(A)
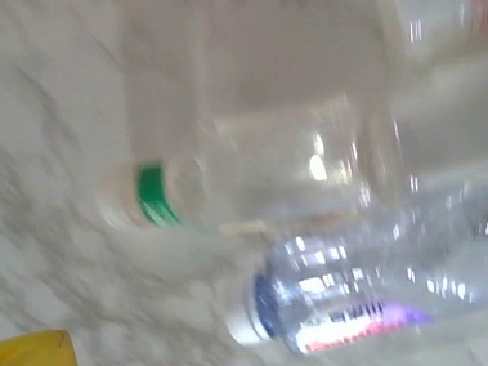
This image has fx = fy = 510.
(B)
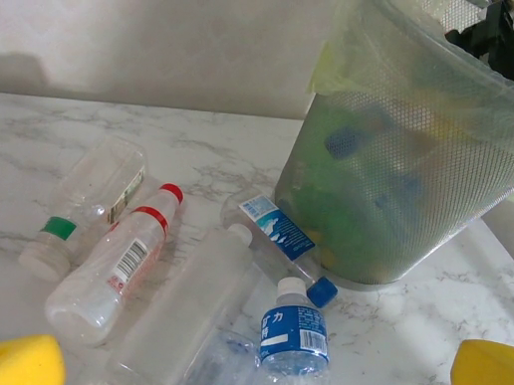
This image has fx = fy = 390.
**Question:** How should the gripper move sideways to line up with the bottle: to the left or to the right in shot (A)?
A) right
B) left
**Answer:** A)

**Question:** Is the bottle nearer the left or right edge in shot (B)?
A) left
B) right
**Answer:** A)

